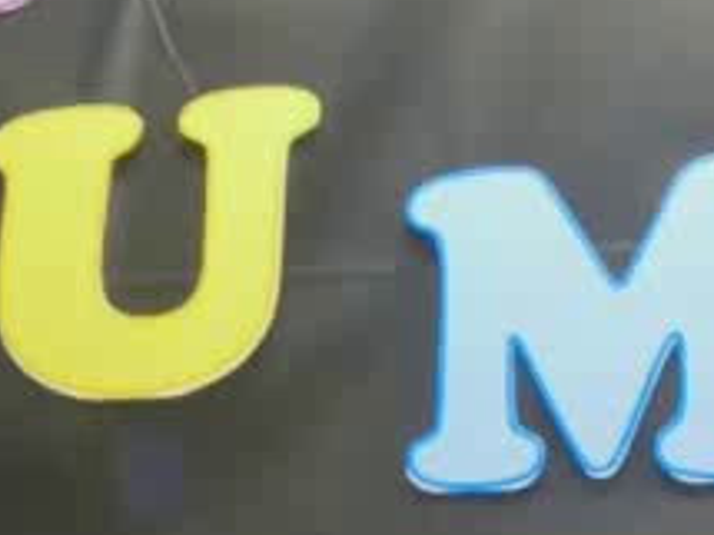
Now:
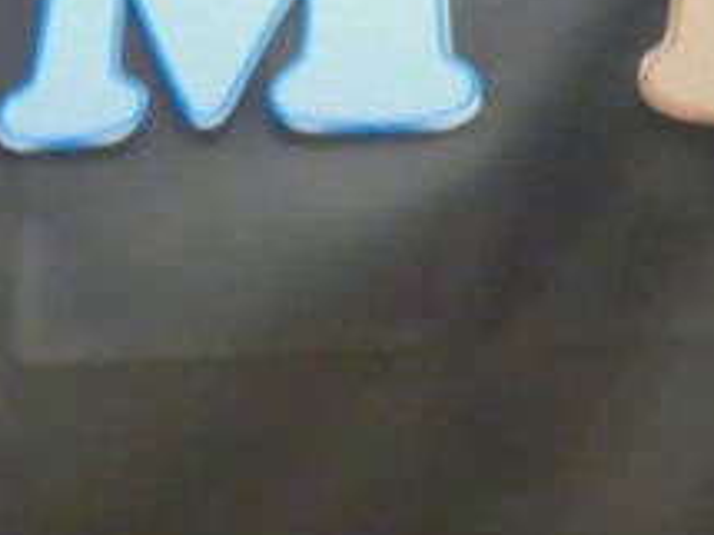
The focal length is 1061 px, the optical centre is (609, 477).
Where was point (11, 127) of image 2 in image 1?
[422, 472]
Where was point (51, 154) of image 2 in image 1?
[460, 497]
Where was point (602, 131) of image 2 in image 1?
out of view
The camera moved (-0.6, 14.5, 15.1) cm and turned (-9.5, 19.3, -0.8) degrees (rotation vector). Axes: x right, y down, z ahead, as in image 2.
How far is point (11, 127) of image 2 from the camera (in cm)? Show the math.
Match in image 1: (422, 472)
Lens distortion: too large to triangulate
Depth ≈ 68.4 cm
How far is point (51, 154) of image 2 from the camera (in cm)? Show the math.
Match in image 1: (460, 497)
Lens distortion: too large to triangulate
Depth ≈ 69.0 cm
